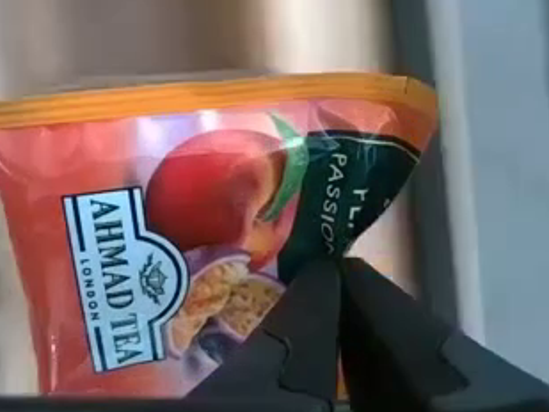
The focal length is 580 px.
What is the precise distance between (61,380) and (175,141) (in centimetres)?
4.6

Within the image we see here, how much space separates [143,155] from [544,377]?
73.65 inches

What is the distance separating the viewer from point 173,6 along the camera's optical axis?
0.212 meters

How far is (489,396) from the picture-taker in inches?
2.31

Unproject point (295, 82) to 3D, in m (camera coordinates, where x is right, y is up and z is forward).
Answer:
(0.004, 0.021, 0.096)

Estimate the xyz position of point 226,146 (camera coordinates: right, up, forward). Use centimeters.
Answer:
(-0.8, 1.0, 9.6)

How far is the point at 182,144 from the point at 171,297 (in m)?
0.027

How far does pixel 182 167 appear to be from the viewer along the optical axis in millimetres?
95

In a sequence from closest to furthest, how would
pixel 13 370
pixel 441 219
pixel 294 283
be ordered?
1. pixel 294 283
2. pixel 13 370
3. pixel 441 219

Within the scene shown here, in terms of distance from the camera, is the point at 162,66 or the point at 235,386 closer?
the point at 235,386

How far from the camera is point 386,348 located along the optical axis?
73mm

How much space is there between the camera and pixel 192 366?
10.5 centimetres

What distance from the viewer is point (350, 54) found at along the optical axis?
26.3 cm

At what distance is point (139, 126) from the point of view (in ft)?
0.304

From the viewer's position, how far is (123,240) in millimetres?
97

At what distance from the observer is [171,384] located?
105 millimetres

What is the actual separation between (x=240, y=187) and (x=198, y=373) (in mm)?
35

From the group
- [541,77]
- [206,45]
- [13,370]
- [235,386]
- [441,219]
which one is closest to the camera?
[235,386]

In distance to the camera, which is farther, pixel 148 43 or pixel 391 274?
pixel 391 274

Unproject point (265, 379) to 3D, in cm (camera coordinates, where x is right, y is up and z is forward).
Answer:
(-0.1, -1.9, 6.3)

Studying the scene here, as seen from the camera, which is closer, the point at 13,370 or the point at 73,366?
the point at 73,366
